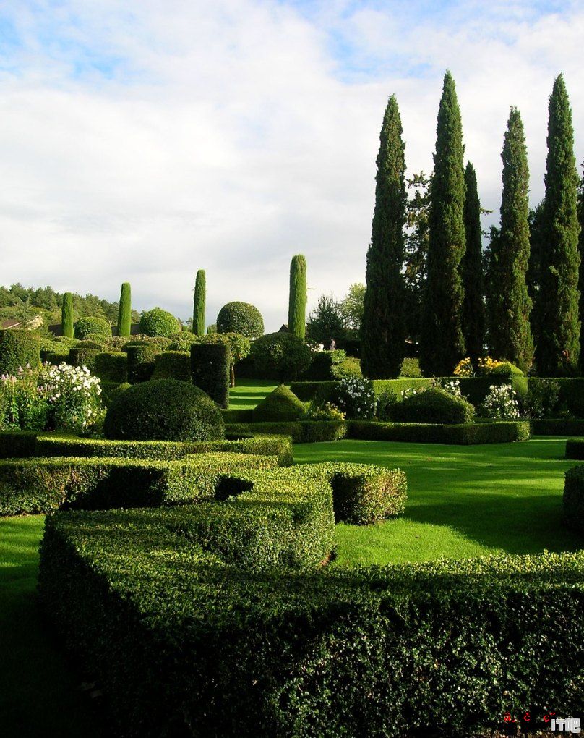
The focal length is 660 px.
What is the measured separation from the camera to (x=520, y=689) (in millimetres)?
3299

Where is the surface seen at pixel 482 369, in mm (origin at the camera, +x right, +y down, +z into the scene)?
(6713, 13, 23438)

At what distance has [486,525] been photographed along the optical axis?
23.4 feet

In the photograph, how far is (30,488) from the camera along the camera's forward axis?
24.4 ft

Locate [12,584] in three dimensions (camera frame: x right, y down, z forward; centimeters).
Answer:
(-217, 167, 516)

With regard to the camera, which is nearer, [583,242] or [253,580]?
[253,580]

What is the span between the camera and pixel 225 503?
5.45 meters

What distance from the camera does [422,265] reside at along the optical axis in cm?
3844

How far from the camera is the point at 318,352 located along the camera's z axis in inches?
1361

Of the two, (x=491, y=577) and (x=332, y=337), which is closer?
(x=491, y=577)

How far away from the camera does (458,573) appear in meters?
3.84

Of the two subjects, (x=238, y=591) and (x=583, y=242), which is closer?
(x=238, y=591)

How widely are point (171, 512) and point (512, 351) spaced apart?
80.4ft

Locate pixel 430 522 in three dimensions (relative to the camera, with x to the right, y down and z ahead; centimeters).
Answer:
(152, 168, 731)

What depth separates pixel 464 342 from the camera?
1107 inches

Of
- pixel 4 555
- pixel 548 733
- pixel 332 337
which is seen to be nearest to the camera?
pixel 548 733

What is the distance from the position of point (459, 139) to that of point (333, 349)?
41.7 feet

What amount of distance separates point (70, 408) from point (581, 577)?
11.1 m

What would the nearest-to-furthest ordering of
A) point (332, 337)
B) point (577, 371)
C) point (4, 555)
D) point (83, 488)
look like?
point (4, 555), point (83, 488), point (577, 371), point (332, 337)

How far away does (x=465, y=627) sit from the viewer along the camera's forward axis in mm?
3225

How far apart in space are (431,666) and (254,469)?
4.37m

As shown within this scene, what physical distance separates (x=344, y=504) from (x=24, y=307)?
6754 cm

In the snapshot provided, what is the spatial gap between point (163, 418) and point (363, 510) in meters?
3.33
